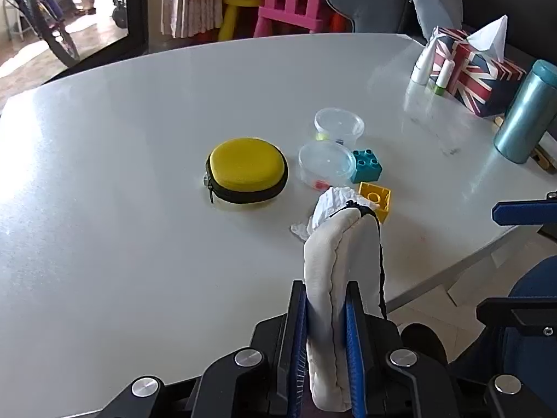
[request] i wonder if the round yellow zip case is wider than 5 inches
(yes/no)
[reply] no
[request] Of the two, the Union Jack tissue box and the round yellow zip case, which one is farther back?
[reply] Union Jack tissue box
